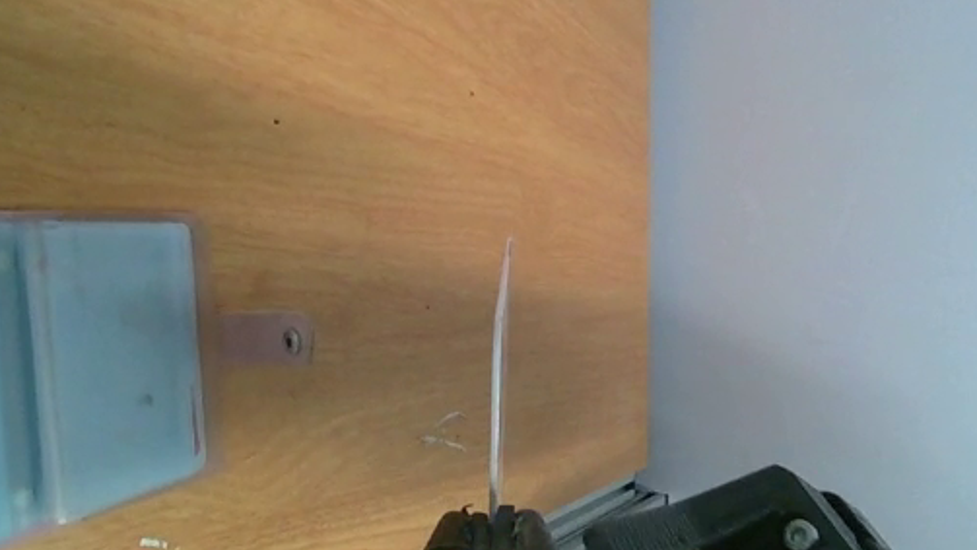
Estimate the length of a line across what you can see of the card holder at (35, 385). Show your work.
Real span ≈ 9.6 cm
Opposite edges: (38, 220), (38, 527)
Apparent span = 527 - 220 = 307 px
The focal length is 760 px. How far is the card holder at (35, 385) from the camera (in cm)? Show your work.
Distance from the camera = focal length × real span / apparent span = 760 × 9.6 / 307 = 23.8 cm
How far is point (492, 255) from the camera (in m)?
0.498
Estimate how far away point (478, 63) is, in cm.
48.6
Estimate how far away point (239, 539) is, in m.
0.316
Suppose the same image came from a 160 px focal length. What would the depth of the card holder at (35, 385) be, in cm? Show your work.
Distance from the camera = focal length × real span / apparent span = 160 × 9.6 / 307 = 5.0 cm
